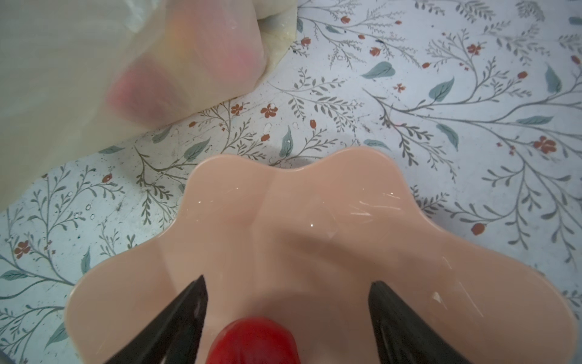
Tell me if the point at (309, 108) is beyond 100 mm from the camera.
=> Yes
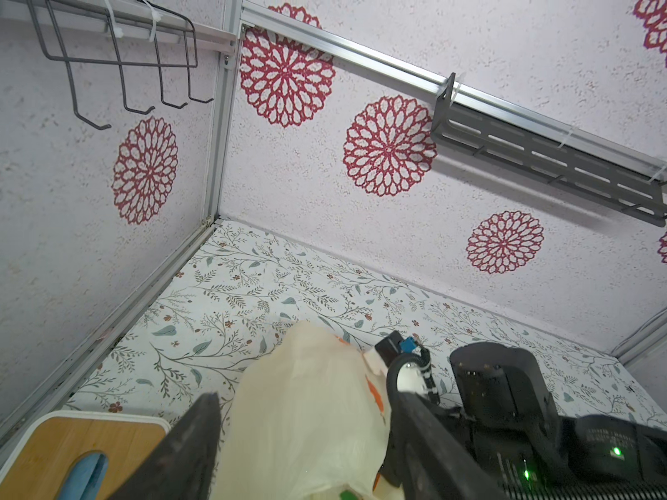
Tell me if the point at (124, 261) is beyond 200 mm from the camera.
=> Yes
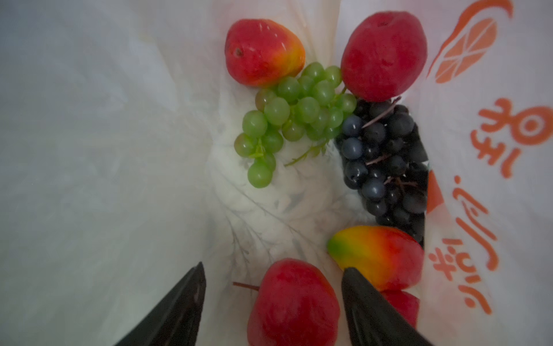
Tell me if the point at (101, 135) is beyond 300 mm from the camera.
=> No
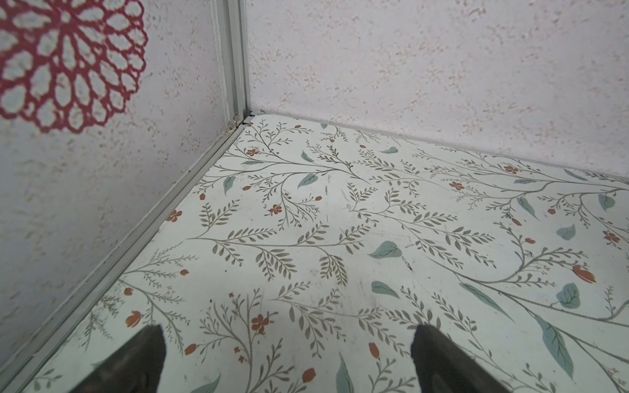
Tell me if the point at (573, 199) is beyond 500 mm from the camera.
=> No
